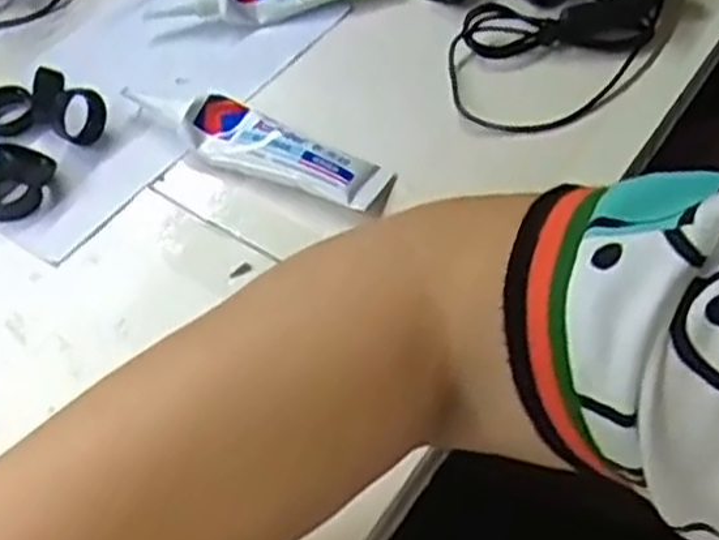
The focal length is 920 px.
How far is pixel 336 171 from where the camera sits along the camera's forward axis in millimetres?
448

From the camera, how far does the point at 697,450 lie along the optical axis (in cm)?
23.9

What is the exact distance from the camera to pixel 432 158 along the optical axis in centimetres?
51.4

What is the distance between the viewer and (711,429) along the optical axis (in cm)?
23.4

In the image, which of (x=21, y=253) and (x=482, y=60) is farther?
(x=482, y=60)

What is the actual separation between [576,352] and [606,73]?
0.300 m

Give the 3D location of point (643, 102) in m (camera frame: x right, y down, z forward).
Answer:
(0.155, -0.092, 0.501)

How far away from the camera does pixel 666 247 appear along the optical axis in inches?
9.15

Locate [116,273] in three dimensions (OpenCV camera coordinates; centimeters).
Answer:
(-11.3, 0.1, 43.0)

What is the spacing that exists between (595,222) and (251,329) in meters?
0.101

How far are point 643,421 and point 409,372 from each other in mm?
66

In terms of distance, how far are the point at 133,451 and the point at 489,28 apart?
1.116 feet

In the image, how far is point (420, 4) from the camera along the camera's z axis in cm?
54.0

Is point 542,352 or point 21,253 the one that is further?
point 21,253

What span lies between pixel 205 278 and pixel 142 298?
29 millimetres

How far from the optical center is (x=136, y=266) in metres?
0.431

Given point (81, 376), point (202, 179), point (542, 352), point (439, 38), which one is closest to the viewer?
point (542, 352)

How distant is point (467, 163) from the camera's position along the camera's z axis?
506mm

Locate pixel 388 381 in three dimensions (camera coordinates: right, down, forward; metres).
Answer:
(0.008, 0.032, 0.266)

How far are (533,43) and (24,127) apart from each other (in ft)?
0.912

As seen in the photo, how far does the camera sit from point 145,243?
17.33 inches

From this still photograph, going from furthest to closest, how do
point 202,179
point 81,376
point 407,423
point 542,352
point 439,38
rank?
point 439,38
point 202,179
point 81,376
point 407,423
point 542,352

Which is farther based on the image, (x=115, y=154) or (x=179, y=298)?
(x=115, y=154)
